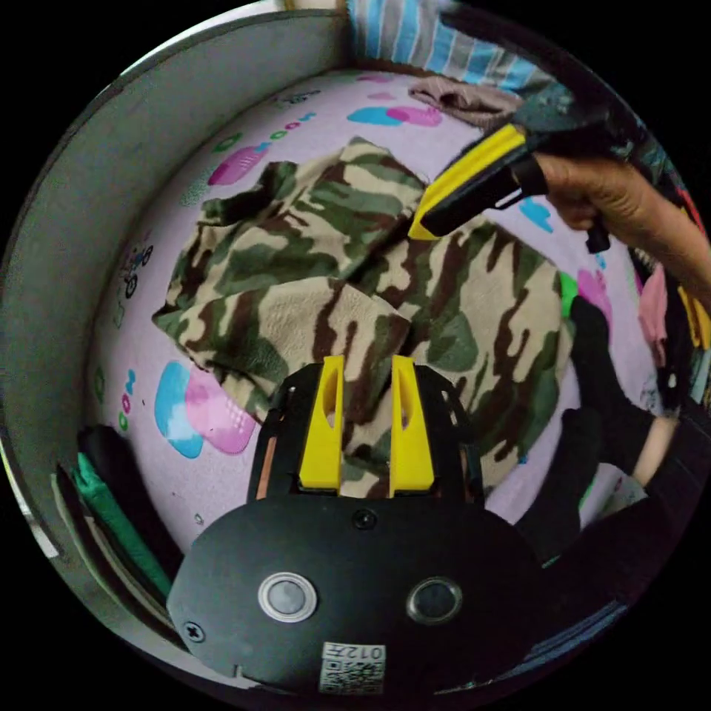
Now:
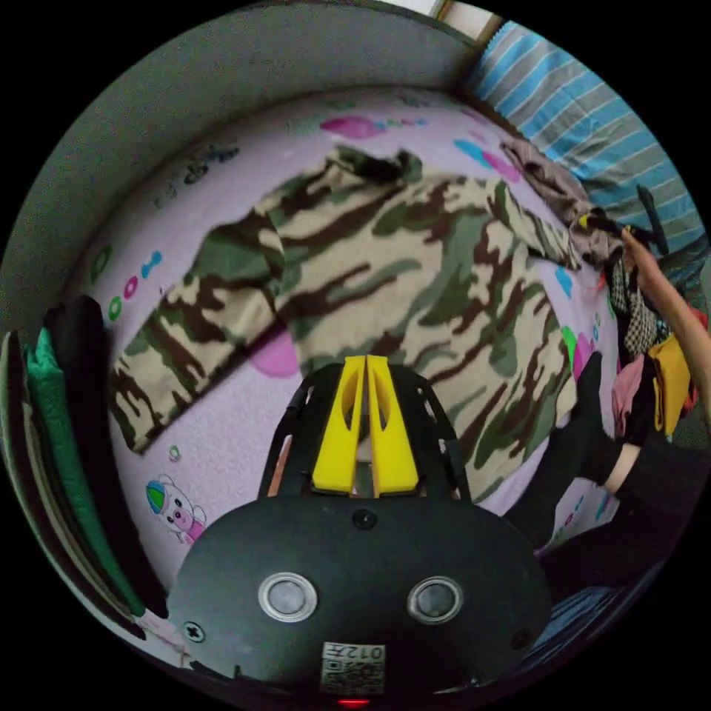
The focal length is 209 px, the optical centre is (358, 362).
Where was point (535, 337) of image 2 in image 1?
[501, 298]
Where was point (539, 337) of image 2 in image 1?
[508, 295]
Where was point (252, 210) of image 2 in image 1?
[166, 305]
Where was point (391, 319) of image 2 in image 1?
[292, 360]
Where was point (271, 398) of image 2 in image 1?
[228, 456]
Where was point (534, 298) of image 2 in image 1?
[482, 250]
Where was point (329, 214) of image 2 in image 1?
[219, 277]
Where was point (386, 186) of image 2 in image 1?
[262, 214]
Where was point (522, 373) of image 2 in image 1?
[488, 356]
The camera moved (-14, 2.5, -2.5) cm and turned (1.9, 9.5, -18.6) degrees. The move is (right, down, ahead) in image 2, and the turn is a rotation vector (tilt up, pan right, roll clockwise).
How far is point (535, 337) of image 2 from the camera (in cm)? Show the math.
Match in image 1: (501, 298)
Lens distortion: too large to triangulate
Depth by eye ≈ 26.2 cm
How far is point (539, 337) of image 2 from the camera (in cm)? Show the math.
Match in image 1: (508, 295)
Lens distortion: too large to triangulate
Depth by eye ≈ 26.3 cm
